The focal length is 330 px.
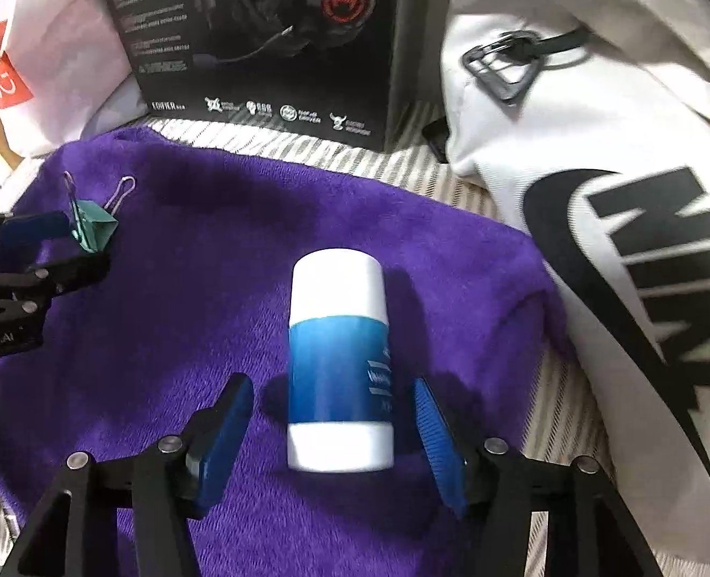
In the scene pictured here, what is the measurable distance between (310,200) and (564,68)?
4.89 inches

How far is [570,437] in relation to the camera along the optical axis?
12.2 cm

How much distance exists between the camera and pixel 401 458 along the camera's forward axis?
11.5cm

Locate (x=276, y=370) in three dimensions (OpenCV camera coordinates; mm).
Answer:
(-32, 34, 130)

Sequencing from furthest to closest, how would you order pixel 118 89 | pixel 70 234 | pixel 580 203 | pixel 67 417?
pixel 118 89 > pixel 70 234 > pixel 67 417 > pixel 580 203

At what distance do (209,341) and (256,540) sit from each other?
89mm

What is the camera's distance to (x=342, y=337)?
0.339 ft

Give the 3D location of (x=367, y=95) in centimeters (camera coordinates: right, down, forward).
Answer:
(0.8, -10.8, 16.3)

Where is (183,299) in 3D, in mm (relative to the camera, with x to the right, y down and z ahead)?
(-82, 5, 144)

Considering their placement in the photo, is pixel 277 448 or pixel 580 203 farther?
pixel 277 448

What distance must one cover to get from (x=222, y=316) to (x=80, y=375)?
0.090 metres

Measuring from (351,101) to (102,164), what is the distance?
0.551 ft

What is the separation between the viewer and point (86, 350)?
0.426 ft

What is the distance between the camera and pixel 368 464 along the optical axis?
0.088m

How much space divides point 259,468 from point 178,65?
252mm

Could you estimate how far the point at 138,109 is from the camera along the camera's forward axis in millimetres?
214

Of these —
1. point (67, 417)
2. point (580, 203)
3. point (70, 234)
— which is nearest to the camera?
point (580, 203)

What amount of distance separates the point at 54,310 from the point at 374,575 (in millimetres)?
220

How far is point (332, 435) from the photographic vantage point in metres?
0.089

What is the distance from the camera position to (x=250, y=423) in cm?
12.1

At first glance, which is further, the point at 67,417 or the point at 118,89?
the point at 118,89

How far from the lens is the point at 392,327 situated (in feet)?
0.445
